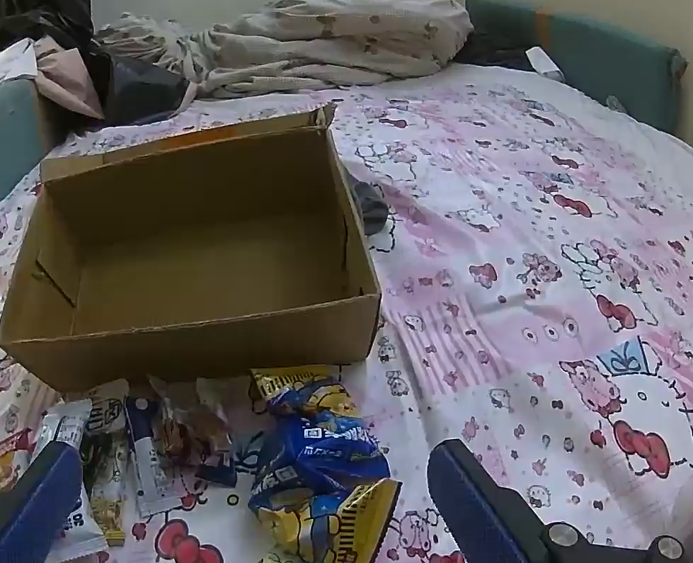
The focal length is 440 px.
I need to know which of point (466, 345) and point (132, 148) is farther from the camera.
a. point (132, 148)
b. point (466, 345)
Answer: a.
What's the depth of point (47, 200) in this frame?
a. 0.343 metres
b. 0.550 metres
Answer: a.
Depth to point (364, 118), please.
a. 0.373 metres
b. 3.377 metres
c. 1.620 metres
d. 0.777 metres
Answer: d.
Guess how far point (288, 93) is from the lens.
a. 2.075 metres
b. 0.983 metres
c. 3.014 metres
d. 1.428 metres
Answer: b.
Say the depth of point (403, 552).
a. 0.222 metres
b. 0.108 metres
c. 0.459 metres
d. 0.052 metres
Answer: a.
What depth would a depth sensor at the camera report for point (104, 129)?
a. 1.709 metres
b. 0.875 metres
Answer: b.
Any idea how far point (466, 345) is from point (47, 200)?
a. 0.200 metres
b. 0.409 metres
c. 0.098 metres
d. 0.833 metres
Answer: b.
